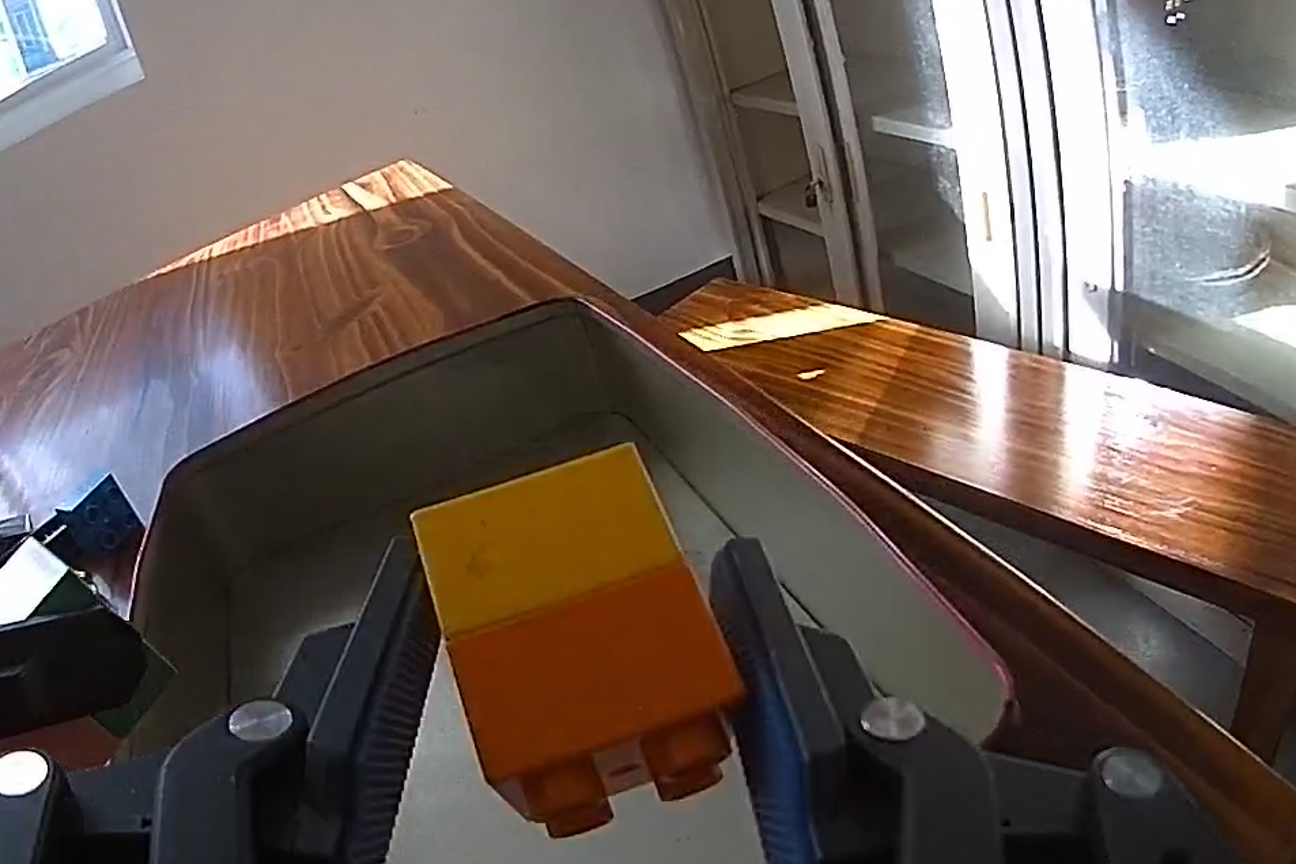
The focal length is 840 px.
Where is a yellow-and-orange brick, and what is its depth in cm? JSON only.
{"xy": [592, 663], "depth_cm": 9.3}
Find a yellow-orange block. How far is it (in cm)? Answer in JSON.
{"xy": [555, 534], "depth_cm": 10.5}
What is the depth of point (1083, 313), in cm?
92.1
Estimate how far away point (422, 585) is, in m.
0.108
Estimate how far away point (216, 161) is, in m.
1.348
